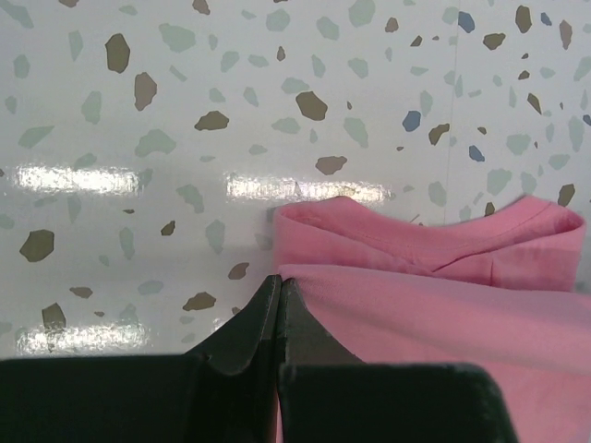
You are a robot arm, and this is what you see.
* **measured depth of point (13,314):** 0.191 m
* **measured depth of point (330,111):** 0.228 m
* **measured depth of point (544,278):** 0.273 m
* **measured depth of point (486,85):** 0.256 m
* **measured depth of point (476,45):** 0.251 m
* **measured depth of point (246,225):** 0.220 m
